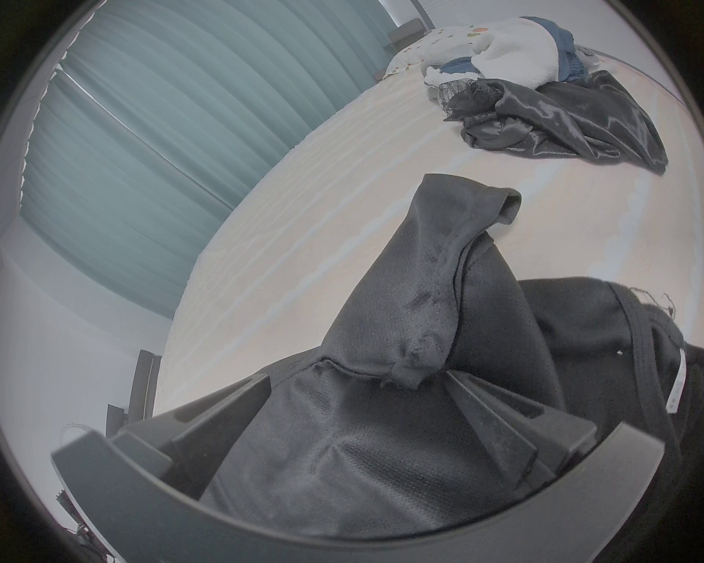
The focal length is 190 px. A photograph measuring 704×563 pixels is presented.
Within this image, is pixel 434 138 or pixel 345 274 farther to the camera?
pixel 434 138

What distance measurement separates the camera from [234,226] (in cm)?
64.2

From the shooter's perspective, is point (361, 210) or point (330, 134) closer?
point (361, 210)

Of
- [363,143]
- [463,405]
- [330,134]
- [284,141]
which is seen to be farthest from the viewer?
[284,141]

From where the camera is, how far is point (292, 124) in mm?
959

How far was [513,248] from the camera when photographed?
9.4cm

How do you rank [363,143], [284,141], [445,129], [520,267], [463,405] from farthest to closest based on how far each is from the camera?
[284,141] > [363,143] > [445,129] > [520,267] > [463,405]

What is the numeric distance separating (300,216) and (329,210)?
0.070 meters

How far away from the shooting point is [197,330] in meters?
0.372

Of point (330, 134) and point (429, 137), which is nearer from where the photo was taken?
point (429, 137)

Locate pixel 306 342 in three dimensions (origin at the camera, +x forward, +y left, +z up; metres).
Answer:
(0.156, 0.038, -0.052)

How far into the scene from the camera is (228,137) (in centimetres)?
88.0

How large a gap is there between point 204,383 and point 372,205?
36.4 centimetres

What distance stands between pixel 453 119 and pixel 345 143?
24.8cm

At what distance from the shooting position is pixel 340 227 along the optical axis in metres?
0.206

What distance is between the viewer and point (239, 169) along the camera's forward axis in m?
1.050

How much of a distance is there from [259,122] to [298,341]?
4.486ft

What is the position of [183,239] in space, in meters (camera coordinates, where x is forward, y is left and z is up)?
(1.212, 1.361, 0.342)

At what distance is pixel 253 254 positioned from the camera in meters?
0.338

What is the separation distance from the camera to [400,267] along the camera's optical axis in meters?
0.113

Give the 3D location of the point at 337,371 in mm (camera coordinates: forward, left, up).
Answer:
(109, 9, -55)

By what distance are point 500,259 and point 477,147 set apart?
0.467 ft

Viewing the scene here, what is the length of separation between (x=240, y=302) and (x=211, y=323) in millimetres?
125
